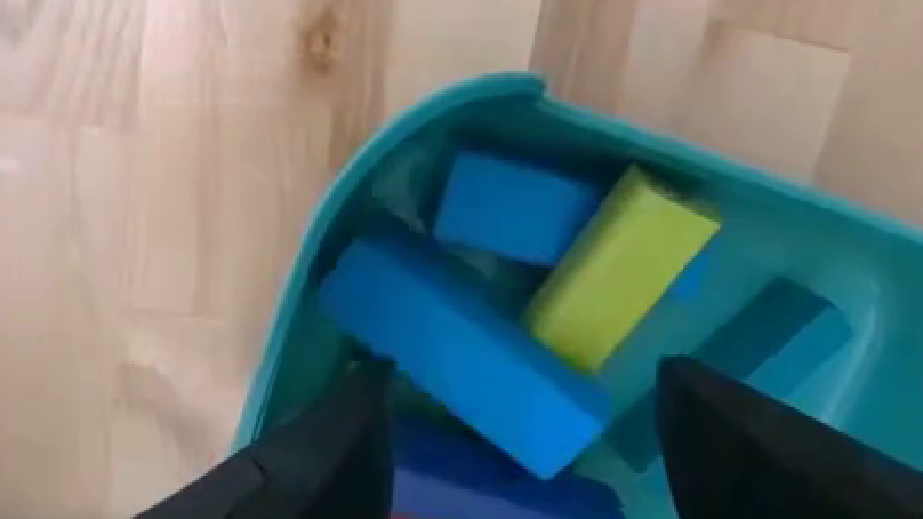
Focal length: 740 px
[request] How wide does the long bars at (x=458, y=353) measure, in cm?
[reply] Approx. 2.7 centimeters
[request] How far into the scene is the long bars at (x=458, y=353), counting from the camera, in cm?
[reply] Approx. 17.7 centimeters
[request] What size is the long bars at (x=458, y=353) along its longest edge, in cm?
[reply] Approx. 7.4 centimeters
